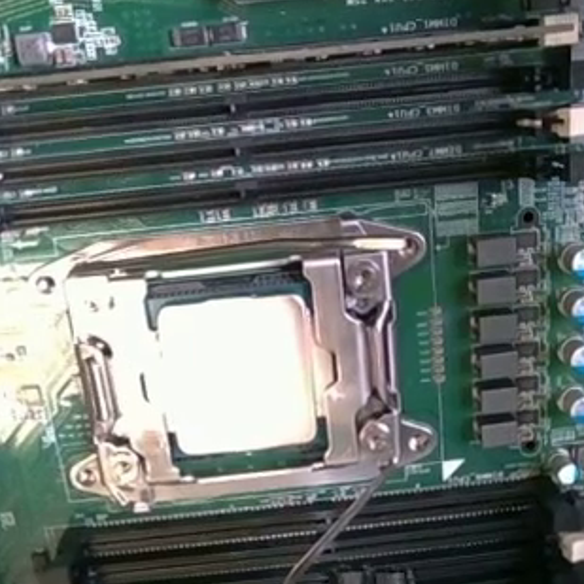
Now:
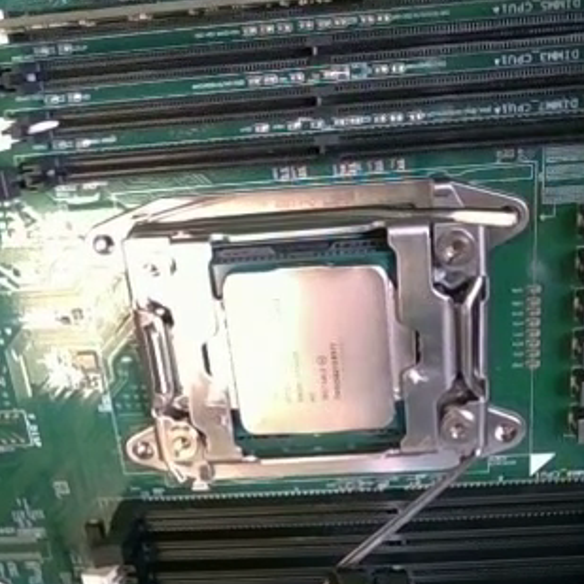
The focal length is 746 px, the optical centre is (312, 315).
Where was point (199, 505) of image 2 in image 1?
[141, 527]
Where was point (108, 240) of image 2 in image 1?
[50, 281]
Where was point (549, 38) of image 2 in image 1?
[433, 95]
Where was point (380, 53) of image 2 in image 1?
[290, 110]
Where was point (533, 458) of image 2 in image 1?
[445, 464]
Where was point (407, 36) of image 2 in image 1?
[313, 95]
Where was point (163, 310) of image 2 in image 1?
[102, 344]
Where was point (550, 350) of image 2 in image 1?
[453, 365]
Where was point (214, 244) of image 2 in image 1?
[149, 281]
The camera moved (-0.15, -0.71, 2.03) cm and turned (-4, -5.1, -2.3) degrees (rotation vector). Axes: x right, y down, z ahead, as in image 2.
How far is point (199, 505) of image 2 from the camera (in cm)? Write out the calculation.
Same point in image 1: (141, 527)
Lens distortion: small
With the camera's turn undone = (141, 527) rotated by (4, 5.1, 2.3) degrees = (205, 463)
Disparity in y = 463 - 505 = -42 px
Pixels from centre = 463 - 315 = 148 px
Depth = (focal length * move down - pixels from centre * move ahead) / disparity = (746 * (-0.71) - 148 * 2.03) / (-42) = (-529.66 - 300.44) / (-42) = -830.1 / (-42) = 19.8 cm
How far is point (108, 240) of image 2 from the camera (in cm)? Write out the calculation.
Same point in image 1: (50, 281)
Lens distortion: small
With the camera's turn undone = (50, 281) rotated by (4, 5.1, 2.3) degrees = (124, 221)
Disparity in y = 221 - 240 = -19 px
Pixels from centre = 221 - 315 = -94 px
Depth = (focal length * move down - pixels from centre * move ahead) / disparity = (746 * (-0.71) - (-94) * 2.03) / (-19) = (-529.66 - (-190.82)) / (-19) = -338.84 / (-19) = 17.8 cm
